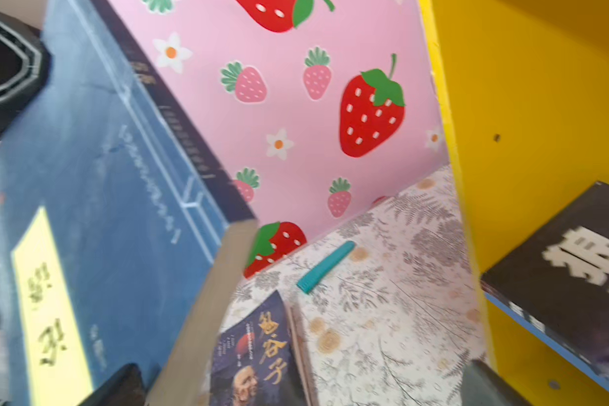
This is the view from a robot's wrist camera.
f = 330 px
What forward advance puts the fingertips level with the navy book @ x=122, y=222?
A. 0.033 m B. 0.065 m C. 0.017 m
A
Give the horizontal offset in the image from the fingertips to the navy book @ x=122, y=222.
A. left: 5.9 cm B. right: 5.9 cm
A
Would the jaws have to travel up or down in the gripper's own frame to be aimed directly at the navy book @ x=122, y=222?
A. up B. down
A
